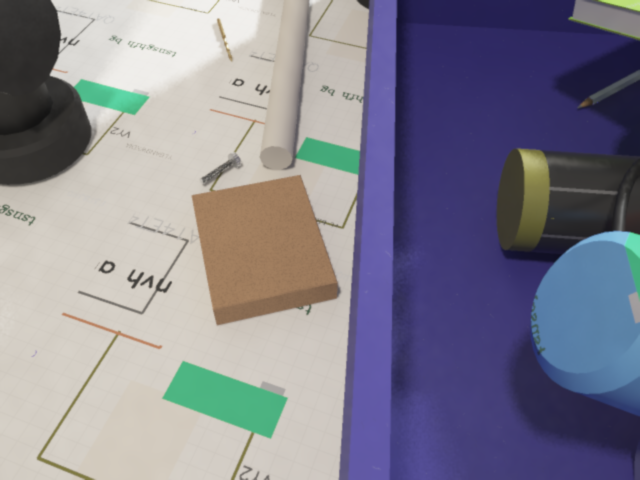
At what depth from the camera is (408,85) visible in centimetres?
53.0

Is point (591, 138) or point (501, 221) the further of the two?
point (591, 138)

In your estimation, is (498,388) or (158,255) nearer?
(498,388)

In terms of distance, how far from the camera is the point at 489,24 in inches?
22.94

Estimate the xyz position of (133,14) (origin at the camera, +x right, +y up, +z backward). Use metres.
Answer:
(-0.184, 0.223, -0.599)

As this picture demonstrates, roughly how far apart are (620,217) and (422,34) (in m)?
0.313

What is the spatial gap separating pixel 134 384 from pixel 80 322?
0.195 ft

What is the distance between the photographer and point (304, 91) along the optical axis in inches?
20.81

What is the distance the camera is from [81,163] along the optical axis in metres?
0.472

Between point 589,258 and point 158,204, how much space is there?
309 mm

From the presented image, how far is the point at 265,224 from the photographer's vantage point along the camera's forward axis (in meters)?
0.410

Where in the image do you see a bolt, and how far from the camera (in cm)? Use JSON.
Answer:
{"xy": [231, 161], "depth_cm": 46.4}

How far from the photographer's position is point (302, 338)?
1.248 feet

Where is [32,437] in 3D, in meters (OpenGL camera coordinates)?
(-0.162, -0.111, -0.340)

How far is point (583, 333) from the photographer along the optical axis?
0.227m

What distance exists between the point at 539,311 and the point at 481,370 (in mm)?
125

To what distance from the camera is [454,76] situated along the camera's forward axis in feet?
1.768

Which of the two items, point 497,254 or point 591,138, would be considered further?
point 591,138
